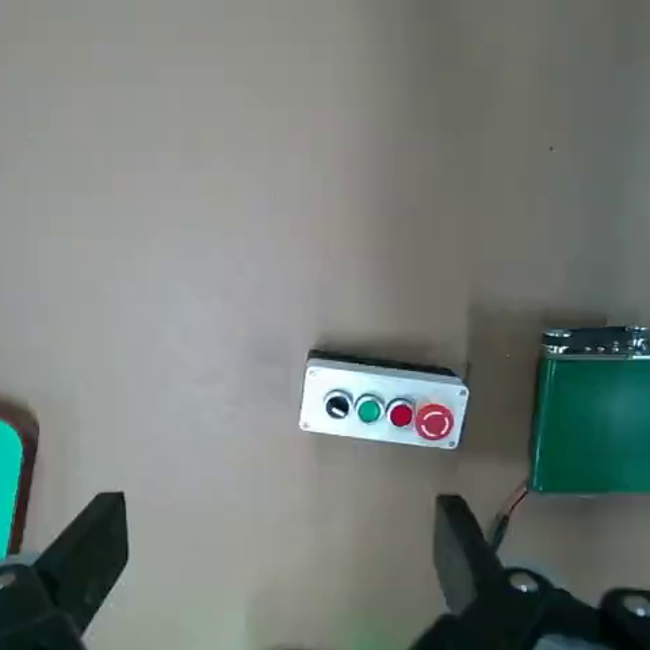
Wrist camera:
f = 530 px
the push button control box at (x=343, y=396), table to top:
82 millimetres
